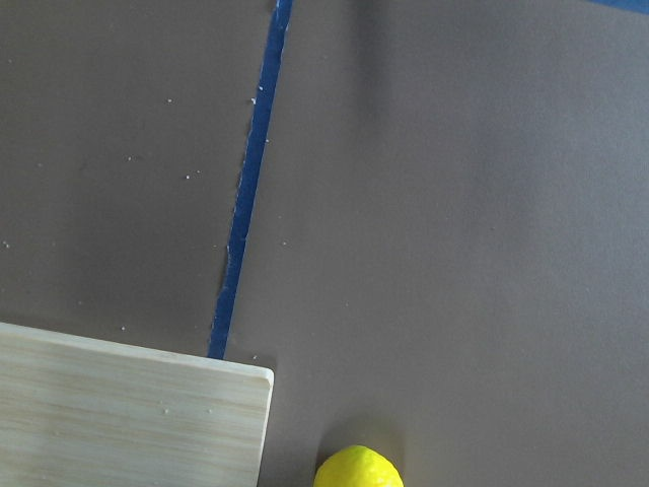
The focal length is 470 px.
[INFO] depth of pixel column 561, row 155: 26.6 cm.
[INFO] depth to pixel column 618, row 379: 27.8 cm.
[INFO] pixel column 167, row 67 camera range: 26.1 cm.
